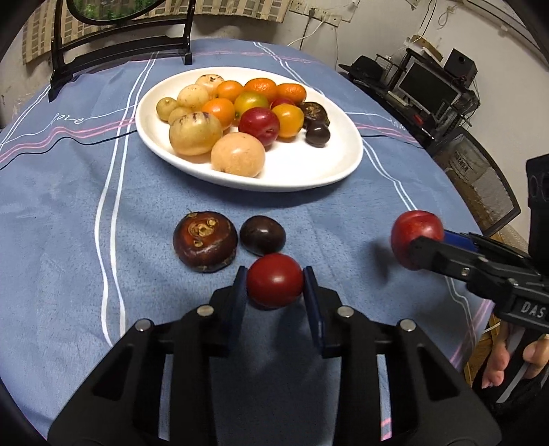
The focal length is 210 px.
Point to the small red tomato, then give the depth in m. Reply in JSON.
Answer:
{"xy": [275, 280], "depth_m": 0.106}

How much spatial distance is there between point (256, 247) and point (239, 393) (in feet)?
0.306

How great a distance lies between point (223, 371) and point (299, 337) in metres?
0.052

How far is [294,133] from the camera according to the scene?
212 millimetres

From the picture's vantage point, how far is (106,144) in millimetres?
164

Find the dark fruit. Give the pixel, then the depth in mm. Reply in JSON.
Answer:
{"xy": [263, 235], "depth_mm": 132}

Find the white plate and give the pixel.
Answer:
(309, 175)

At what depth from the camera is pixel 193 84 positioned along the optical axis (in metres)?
0.188

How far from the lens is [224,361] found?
0.322ft

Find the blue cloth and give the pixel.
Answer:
(62, 220)

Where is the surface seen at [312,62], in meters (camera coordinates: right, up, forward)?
(0.108, 0.440, 0.469)

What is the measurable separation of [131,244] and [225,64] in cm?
40.8

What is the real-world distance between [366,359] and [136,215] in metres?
0.162

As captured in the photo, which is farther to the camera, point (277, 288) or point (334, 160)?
point (334, 160)

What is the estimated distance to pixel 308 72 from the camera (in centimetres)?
40.2

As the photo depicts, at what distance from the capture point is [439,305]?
0.153m

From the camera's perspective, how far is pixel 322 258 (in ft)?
0.507

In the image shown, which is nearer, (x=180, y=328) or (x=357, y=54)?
(x=180, y=328)

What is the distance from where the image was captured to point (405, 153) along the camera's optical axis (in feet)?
0.987

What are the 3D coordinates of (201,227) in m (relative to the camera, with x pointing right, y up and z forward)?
(-0.045, -0.006, 0.124)

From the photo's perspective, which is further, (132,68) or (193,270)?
(132,68)
